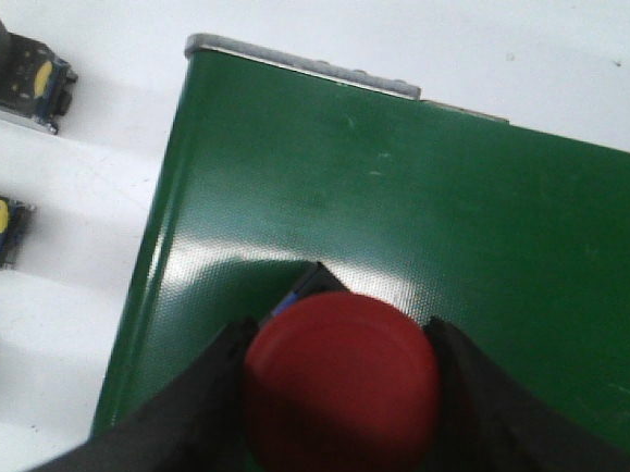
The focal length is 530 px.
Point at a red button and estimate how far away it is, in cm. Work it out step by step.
Location: (341, 409)
Opposite edges: (251, 341), (426, 452)
Size in the image = sqrt((426 - 251)^2 + (452 - 341)^2) = 207 px
True size ≈ 3.8 cm
Depth = focal length * true size / size in the image = 530 * 3.8 / 207 = 9.7 cm
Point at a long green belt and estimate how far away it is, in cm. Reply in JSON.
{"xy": [447, 251], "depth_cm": 18.0}
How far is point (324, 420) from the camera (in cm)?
9.7
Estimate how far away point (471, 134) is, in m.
0.18
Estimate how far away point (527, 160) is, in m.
0.19
